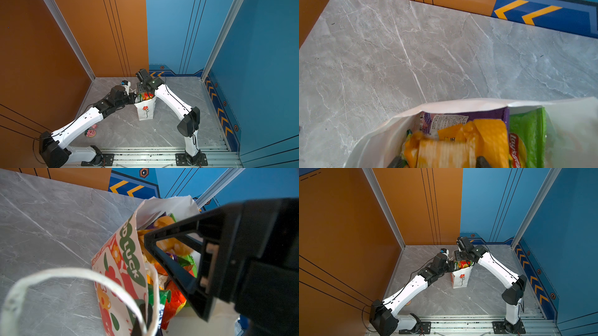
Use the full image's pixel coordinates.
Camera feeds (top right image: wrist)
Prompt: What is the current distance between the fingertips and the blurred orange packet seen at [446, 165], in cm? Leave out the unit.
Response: 1.2

